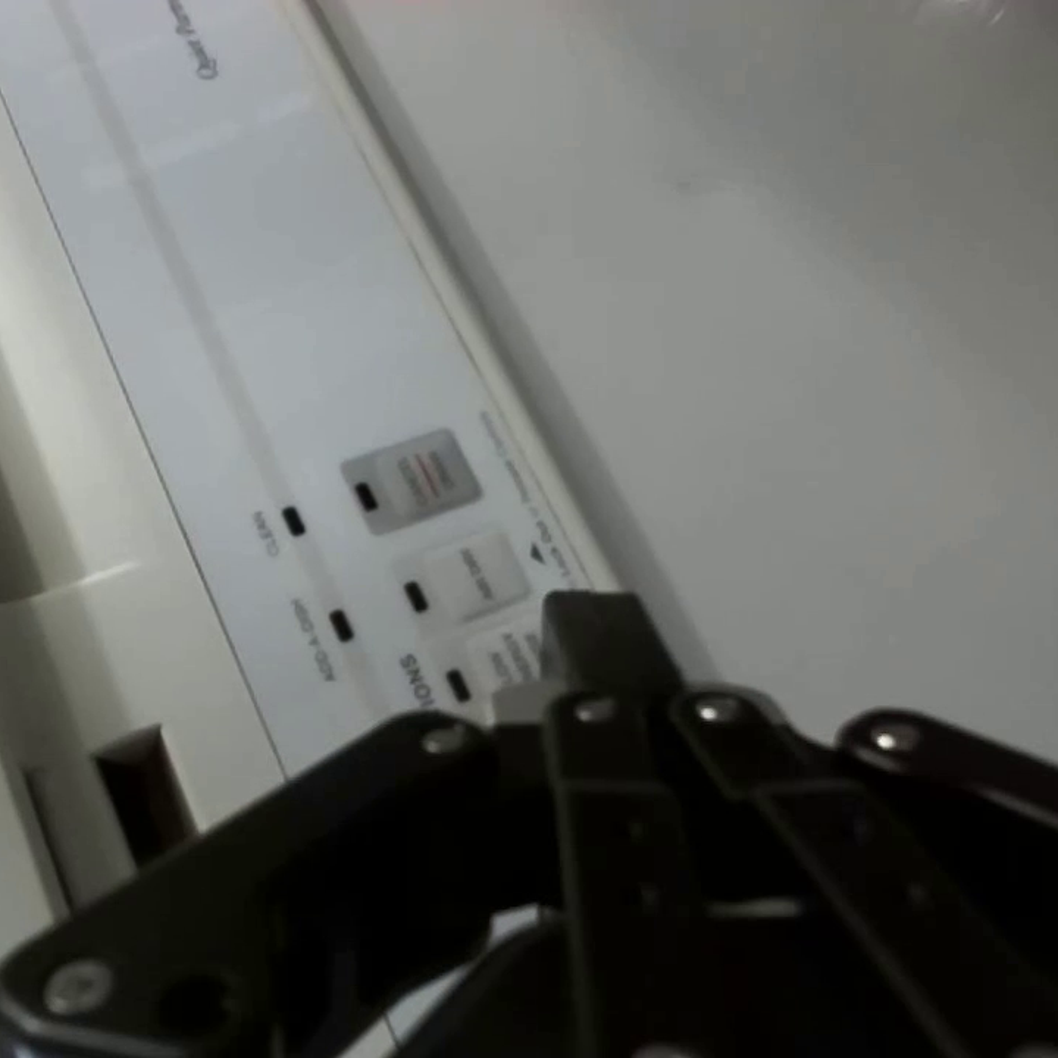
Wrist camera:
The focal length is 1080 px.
* **viewer distance to the light button seen at column 501, row 654:** 20 centimetres
* **lens-to-white washing machine seen at column 867, row 369 distance:** 29 centimetres
* **range the white washing machine seen at column 867, row 369 to the grey button seen at column 410, row 481:** 15 centimetres
